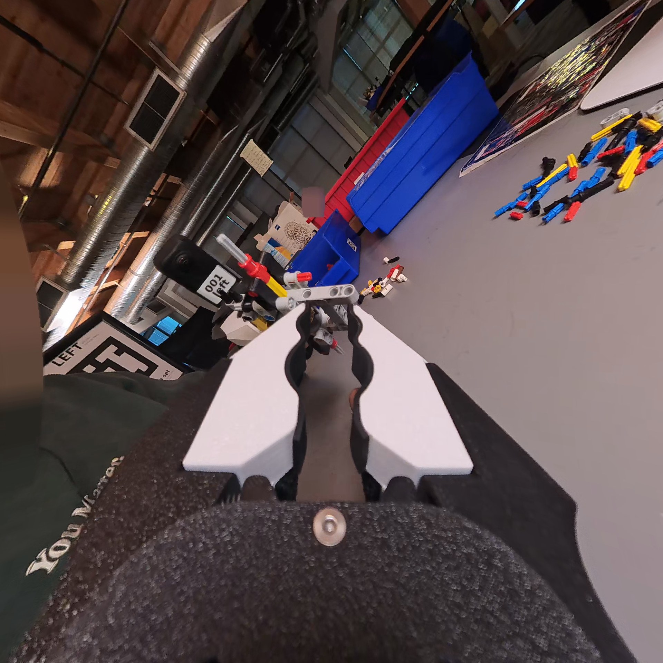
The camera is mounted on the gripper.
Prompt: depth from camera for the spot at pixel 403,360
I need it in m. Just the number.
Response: 0.09

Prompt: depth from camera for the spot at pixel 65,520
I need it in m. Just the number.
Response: 0.23

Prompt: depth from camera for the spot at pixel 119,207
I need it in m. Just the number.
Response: 3.30

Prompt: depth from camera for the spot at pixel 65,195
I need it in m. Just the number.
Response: 3.51

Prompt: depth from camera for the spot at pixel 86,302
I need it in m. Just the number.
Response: 4.31

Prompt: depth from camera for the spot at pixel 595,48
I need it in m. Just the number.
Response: 0.34

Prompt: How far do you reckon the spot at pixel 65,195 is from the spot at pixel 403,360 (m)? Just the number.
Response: 5.11

